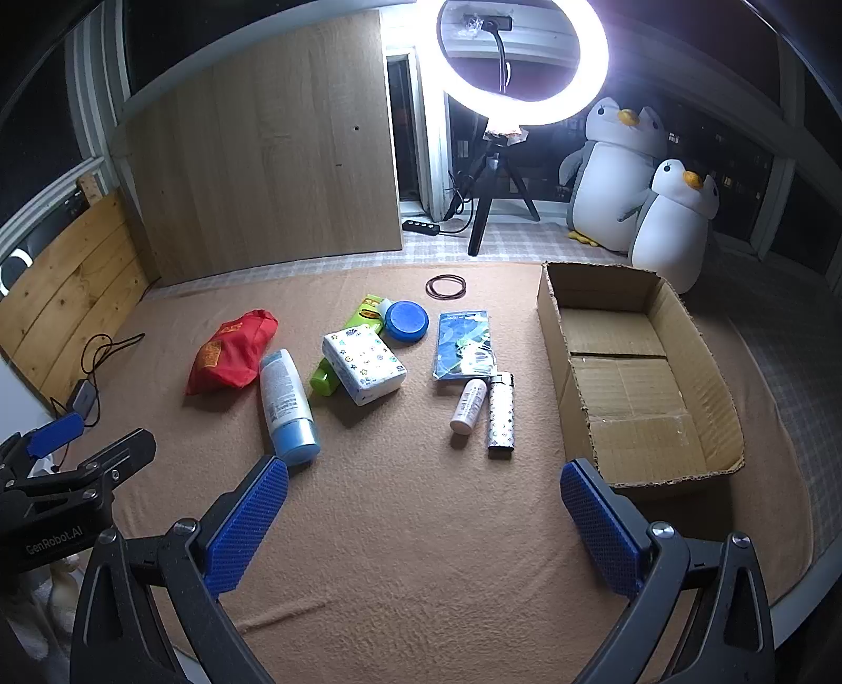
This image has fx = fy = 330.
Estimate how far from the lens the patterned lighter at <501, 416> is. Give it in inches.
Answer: roughly 10.9 inches
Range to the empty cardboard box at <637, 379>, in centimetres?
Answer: roughly 29.3 centimetres
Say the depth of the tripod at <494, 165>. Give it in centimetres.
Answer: roughly 41.0 centimetres
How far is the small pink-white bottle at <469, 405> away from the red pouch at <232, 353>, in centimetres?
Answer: roughly 26.2 centimetres
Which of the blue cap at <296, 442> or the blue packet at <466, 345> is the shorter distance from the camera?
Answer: the blue cap
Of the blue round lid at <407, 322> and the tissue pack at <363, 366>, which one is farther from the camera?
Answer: the blue round lid
